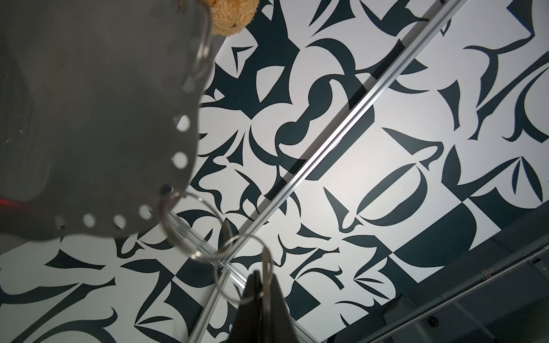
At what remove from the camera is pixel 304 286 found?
762mm

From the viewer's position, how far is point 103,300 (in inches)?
19.09

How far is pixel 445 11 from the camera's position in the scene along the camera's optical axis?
447 millimetres

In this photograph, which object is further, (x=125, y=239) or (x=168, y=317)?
(x=125, y=239)

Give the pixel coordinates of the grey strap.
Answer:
(89, 119)

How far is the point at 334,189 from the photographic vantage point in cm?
63.3

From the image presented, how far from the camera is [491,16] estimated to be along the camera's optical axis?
0.452 metres

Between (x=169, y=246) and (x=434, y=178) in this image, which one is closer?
(x=434, y=178)

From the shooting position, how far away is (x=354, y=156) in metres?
0.593

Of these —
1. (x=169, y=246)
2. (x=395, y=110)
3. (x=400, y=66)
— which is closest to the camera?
(x=400, y=66)

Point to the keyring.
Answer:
[238,267]

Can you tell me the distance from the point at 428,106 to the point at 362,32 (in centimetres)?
25.7

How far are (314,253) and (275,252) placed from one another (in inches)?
5.82

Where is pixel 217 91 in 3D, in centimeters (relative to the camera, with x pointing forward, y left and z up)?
(61.6, 14.5, 24.6)

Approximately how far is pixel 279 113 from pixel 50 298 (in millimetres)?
708

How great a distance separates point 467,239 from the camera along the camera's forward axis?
59.9cm

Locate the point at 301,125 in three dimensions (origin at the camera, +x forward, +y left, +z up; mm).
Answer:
(604, -122, 139)

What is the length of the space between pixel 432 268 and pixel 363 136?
1.617 ft

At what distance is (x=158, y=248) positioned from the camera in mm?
669
